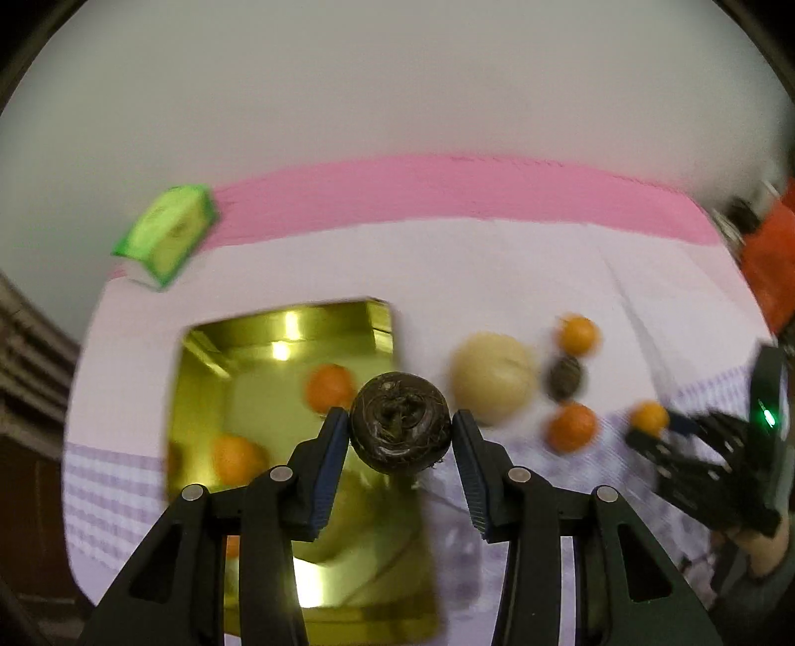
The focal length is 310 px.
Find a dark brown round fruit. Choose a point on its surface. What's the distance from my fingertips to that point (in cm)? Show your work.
Where the fingertips would meet: pixel (398, 416), depth ~ 13.1 cm
Dark brown round fruit: pixel (398, 413), depth ~ 11.5 cm
Ahead = object depth - fingertip depth = 11.5 - 13.1 = -1.6 cm
Right of the fingertips ~ 0.0 cm
Down from the fingertips ~ -0.5 cm
Straight-line distance = sqrt(ahead**2 + right**2 + down**2) = sqrt((-1.6)**2 + 0.0**2 + (-0.5)**2) = 1.7 cm
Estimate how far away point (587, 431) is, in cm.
18.1
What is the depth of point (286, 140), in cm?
34.2
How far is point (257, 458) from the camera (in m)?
0.190
